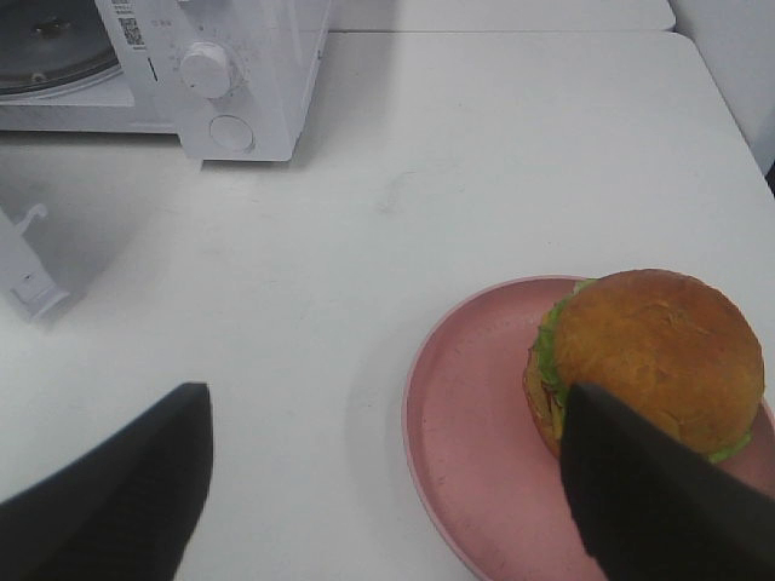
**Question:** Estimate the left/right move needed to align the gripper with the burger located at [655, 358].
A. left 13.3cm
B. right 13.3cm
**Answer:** B

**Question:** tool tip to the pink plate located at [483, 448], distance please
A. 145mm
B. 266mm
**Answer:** B

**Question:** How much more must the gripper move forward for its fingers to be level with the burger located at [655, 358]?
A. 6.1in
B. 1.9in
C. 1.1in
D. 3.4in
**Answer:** A

